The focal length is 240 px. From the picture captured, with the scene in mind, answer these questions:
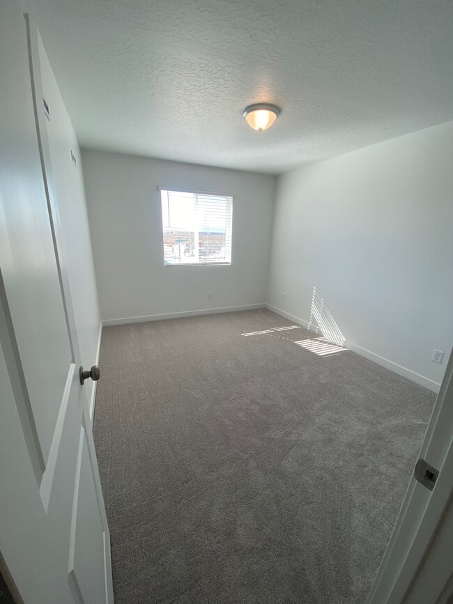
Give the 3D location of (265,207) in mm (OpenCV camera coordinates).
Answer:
(696, -1674, 4246)

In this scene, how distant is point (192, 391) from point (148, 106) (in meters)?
2.45

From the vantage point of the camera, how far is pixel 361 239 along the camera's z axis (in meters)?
2.88

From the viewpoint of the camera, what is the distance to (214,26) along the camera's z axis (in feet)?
3.91

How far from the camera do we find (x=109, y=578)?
96 centimetres

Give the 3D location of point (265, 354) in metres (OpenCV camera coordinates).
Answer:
(0.49, 0.65, 2.98)

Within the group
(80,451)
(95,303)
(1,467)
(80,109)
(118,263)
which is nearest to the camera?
(1,467)

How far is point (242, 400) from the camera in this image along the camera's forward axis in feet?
7.04

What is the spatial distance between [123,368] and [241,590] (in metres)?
2.02

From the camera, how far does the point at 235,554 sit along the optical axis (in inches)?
44.0

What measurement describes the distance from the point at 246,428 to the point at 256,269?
10.2ft

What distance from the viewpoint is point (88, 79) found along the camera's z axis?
1605 millimetres

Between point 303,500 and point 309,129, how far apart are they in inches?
116

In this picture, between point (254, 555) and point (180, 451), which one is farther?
point (180, 451)

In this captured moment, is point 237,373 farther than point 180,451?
Yes

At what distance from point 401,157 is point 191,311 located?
133 inches

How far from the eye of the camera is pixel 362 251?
289cm

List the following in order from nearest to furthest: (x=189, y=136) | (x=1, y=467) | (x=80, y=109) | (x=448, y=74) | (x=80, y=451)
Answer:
(x=1, y=467) → (x=80, y=451) → (x=448, y=74) → (x=80, y=109) → (x=189, y=136)

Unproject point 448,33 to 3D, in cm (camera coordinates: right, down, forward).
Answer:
(109, -132, 118)

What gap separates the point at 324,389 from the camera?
2326mm

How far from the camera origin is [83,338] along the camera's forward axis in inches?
73.5

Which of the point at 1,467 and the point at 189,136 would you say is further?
the point at 189,136

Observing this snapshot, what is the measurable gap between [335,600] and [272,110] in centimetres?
291
